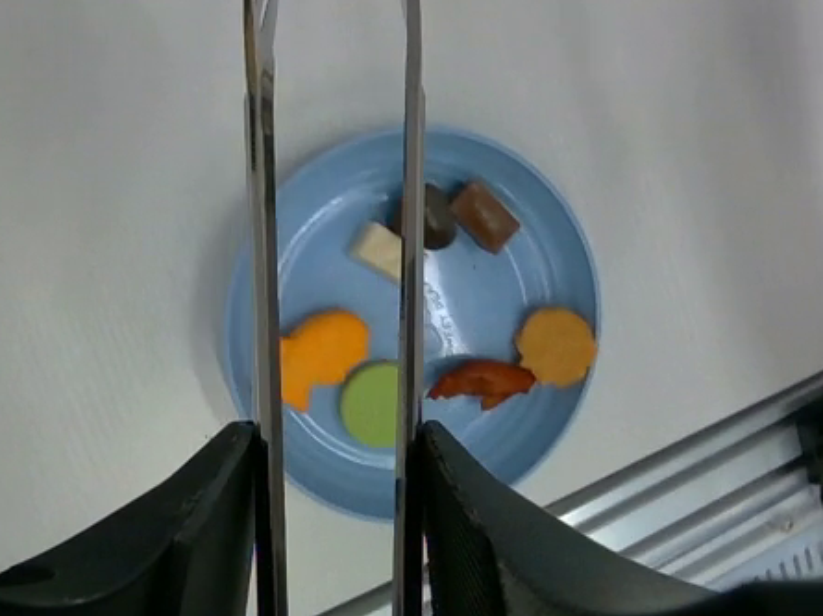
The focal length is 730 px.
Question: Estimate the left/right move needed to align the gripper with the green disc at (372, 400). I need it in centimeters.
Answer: 2.0 cm right or so.

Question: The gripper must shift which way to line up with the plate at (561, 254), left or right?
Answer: Easy: right.

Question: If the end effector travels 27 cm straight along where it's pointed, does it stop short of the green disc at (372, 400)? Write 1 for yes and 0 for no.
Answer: 0

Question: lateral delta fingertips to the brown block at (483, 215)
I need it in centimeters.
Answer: Approximately 7.4 cm right.

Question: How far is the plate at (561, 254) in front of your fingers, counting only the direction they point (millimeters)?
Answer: I'd say 203 mm.

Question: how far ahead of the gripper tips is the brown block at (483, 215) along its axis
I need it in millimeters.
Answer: That'd be 203 mm.

